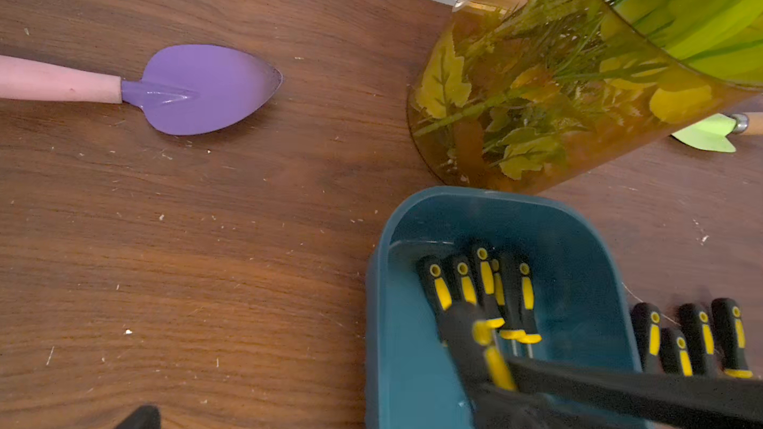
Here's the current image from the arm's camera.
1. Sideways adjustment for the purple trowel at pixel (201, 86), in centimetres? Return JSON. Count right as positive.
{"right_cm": -10.1}
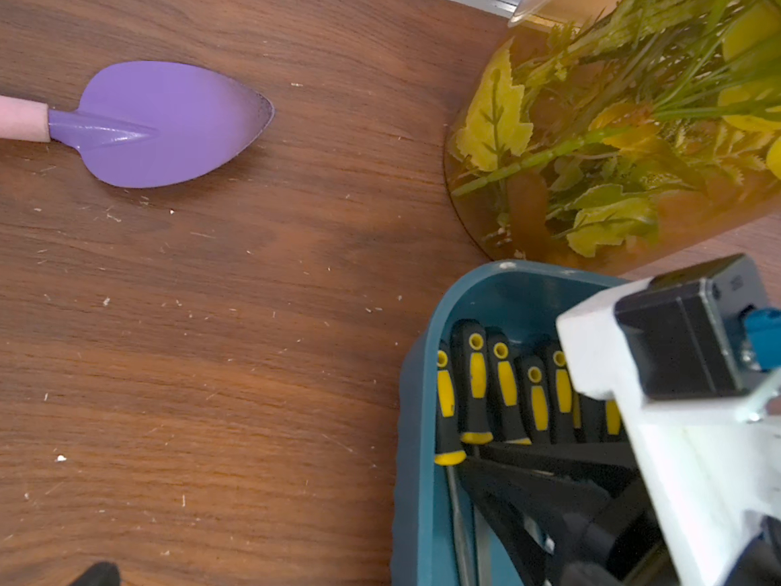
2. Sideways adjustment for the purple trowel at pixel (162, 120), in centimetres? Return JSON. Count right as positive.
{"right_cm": -9.7}
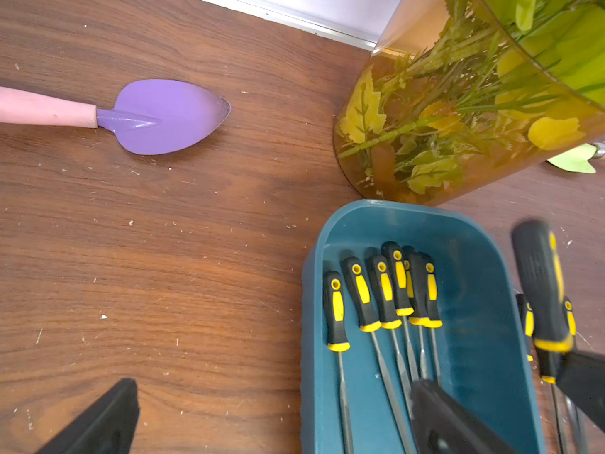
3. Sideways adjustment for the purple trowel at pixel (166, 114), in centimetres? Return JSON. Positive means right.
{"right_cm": -9.7}
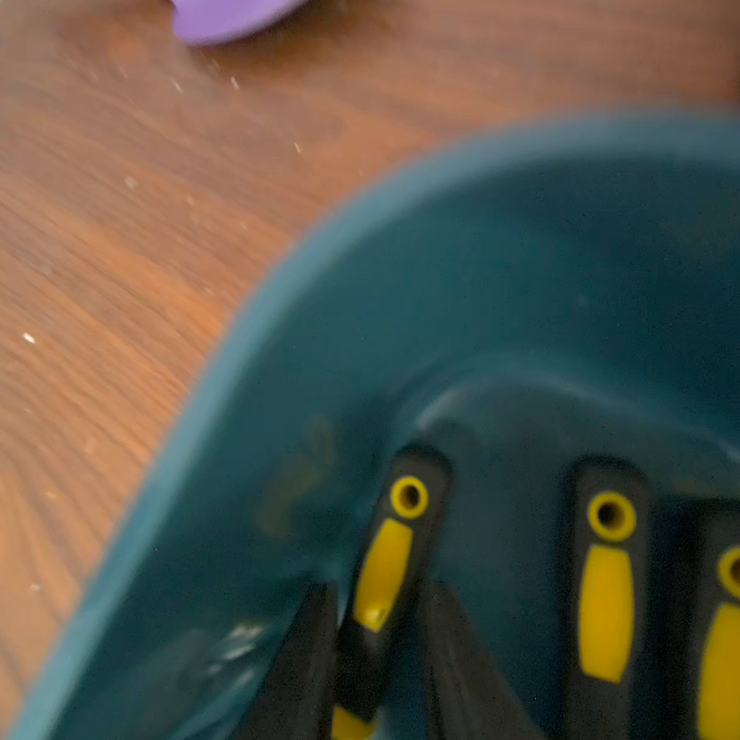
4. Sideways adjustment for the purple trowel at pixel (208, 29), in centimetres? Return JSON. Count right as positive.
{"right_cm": -6.4}
